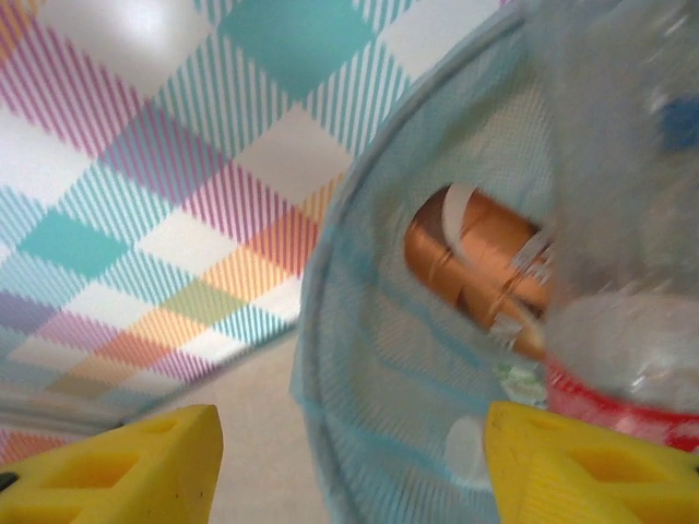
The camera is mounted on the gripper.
What is the Euclidean distance between pixel [374, 217] and pixel [38, 337] in cm?
61.2
Is pixel [374, 217] more remote from the camera than pixel [38, 337]? True or false?
false
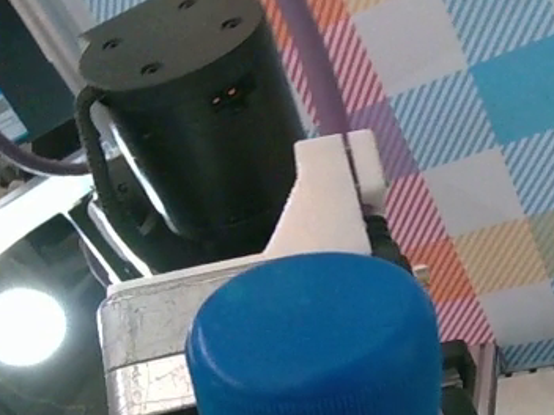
What is the Euclidean distance between pixel [90, 407] and pixel [465, 134] in cm?
264.0
Is pixel [260, 63] more remote from the camera than pixel [465, 134]? True or false?
false
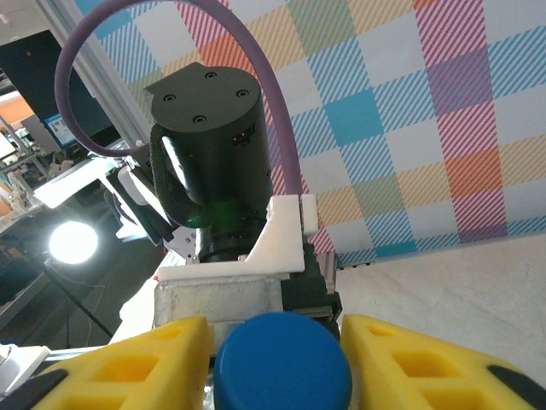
What is the Euclidean distance between pixel [460, 319] and pixel [277, 36] in cm?
54.4
Is pixel [425, 200] more remote from the camera than pixel [351, 49]? True or false?
true
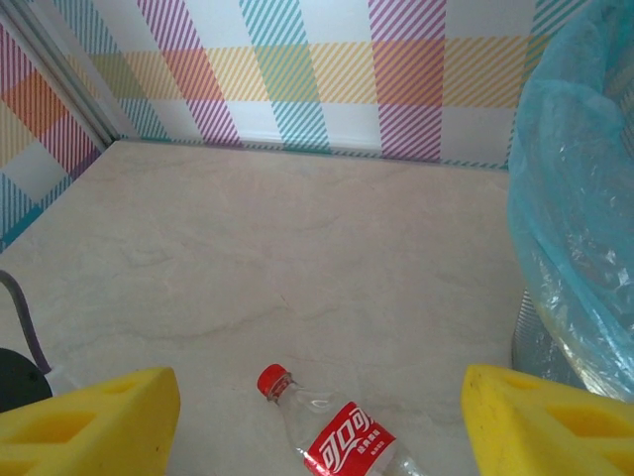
What is the Euclidean distance between pixel [137, 42] and pixel [468, 131] in cm?
53.1
Is pixel [28, 46] more remote from the camera than pixel [452, 27]? True or false?
true
